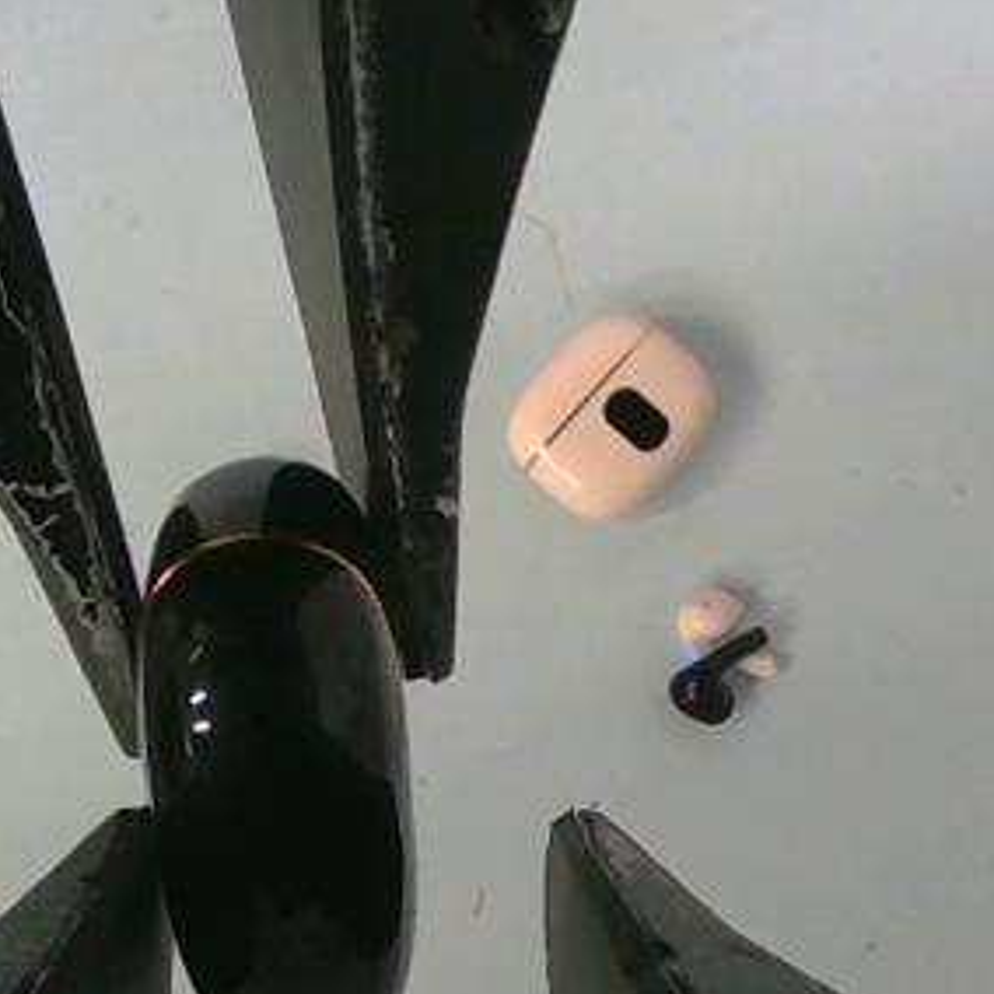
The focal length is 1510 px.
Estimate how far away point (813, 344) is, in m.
0.428
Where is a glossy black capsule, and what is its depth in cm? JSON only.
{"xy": [267, 649], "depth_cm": 12.7}
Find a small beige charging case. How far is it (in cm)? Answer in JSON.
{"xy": [610, 414], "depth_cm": 40.1}
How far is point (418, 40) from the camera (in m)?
0.103
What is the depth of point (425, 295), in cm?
12.1
